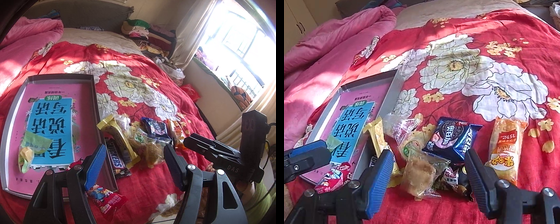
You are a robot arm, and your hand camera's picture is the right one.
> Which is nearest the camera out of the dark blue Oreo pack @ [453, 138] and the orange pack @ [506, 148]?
orange pack
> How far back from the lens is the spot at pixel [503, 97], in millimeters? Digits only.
227
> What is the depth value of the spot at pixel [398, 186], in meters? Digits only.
0.21
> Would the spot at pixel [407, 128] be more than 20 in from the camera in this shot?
nope
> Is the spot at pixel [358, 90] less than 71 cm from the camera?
yep
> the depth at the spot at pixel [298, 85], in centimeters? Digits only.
54
